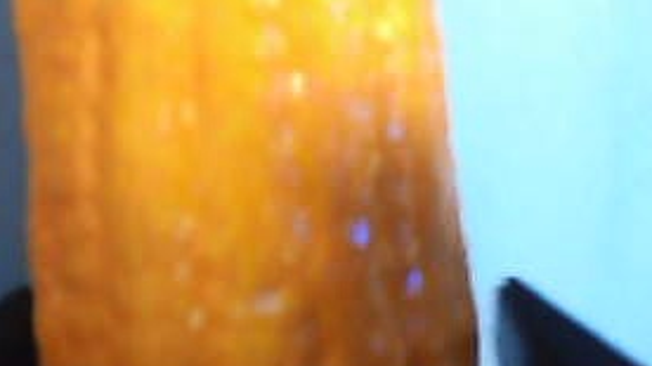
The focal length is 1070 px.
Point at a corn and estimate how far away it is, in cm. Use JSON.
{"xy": [258, 319], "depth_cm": 10.3}
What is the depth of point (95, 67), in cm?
10.8
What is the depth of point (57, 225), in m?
0.110
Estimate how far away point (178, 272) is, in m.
0.104
